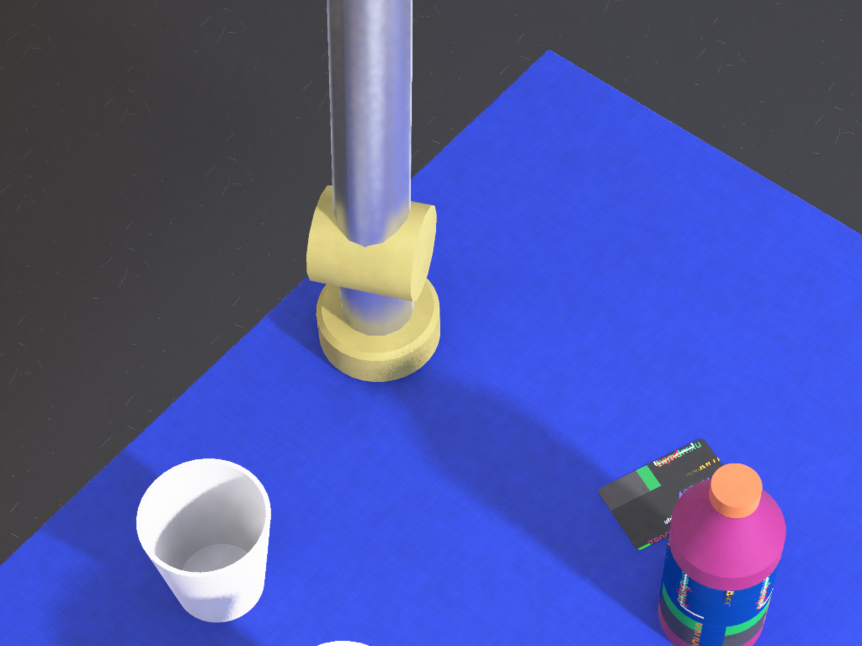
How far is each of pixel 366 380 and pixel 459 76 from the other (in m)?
1.33

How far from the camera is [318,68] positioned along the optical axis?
8.854ft

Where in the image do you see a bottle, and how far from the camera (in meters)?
(720,560), 1.189 meters

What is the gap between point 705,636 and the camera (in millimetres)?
1262

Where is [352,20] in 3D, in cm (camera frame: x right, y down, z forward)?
(-4.7, -18.0, 118.2)

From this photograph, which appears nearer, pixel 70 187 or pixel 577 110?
pixel 577 110

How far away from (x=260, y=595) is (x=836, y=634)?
37.9 centimetres

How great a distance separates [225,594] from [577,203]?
1.405ft

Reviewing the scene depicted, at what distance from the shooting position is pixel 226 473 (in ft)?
4.21

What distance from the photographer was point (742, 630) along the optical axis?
4.130 ft

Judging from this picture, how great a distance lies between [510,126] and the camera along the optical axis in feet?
5.08

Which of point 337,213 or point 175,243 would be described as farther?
point 175,243

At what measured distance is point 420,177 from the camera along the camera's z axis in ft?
4.99

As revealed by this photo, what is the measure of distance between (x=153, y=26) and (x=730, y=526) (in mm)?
1751

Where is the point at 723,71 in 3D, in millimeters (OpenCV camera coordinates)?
(394, -338, 2676)

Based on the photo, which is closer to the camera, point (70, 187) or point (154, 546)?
point (154, 546)

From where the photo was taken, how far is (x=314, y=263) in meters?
1.33

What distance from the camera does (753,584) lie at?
1.21m
